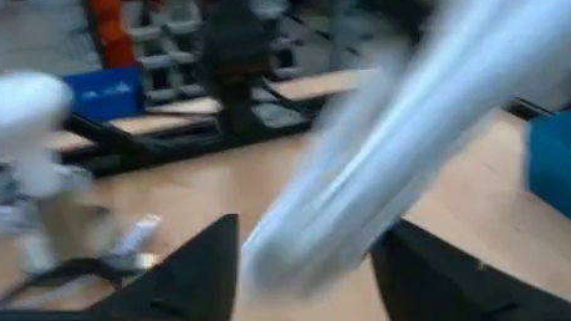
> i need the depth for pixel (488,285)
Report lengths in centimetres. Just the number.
6.7
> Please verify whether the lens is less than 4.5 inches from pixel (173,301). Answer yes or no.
yes
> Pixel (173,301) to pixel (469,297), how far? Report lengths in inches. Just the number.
1.8
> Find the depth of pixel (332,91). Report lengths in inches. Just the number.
25.0
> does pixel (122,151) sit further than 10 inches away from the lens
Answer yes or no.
yes
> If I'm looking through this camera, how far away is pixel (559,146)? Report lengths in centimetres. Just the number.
38.3
